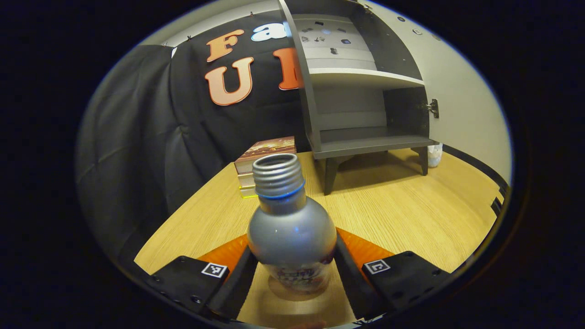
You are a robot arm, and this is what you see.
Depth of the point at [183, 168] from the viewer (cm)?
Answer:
75.6 cm.
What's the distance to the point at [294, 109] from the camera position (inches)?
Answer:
28.2 in.
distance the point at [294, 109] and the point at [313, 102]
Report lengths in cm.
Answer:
49.1 cm.
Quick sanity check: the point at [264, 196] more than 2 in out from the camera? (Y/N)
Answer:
Y.
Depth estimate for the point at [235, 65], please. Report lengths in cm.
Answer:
61.4 cm.
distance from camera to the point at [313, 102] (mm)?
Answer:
264 mm.
